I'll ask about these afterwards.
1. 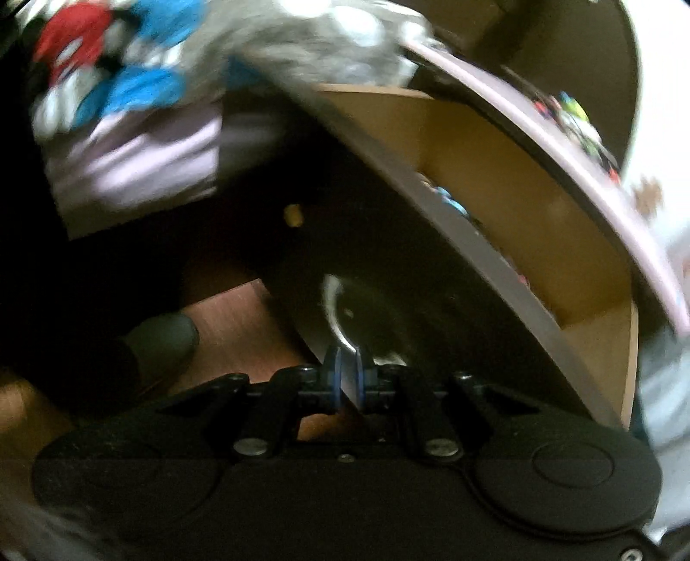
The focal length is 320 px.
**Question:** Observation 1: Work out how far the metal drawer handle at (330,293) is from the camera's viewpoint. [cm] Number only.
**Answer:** 20.4

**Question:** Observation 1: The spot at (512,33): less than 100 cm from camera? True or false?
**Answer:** True

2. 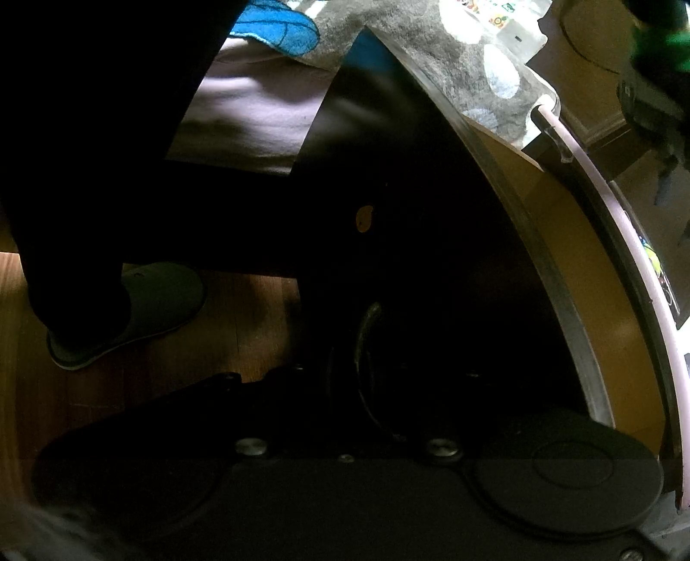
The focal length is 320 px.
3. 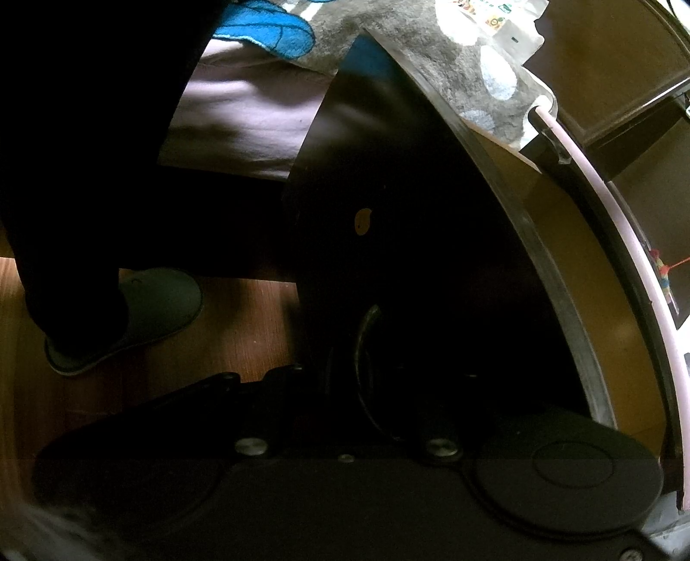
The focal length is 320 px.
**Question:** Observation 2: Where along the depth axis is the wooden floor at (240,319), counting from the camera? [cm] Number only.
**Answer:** 45.2

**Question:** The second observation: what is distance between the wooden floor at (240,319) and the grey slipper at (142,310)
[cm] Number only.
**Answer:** 14.9

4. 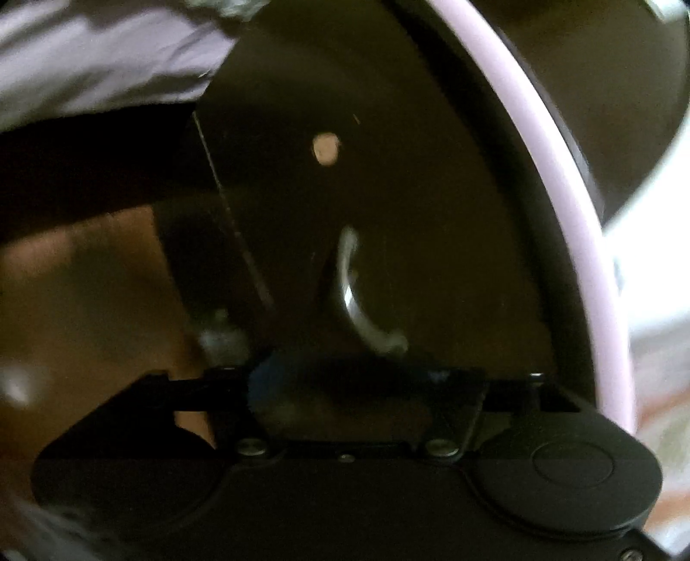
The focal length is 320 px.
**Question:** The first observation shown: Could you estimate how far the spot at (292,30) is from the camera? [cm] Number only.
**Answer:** 28.3

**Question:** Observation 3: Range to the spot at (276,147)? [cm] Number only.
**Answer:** 31.0

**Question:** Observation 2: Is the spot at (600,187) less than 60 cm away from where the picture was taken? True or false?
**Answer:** True

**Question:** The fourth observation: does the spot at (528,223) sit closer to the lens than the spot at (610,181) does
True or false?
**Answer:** True

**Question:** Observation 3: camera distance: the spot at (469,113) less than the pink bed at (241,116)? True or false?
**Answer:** False

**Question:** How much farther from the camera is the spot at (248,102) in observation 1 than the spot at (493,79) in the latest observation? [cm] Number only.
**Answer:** 9.7

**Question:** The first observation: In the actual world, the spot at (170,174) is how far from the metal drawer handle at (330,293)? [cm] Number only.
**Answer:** 24.1

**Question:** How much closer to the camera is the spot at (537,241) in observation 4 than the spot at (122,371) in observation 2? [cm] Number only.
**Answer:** 21.7

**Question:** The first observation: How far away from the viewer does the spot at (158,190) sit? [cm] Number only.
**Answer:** 30.1

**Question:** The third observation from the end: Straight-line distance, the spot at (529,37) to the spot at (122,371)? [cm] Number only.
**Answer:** 74.0

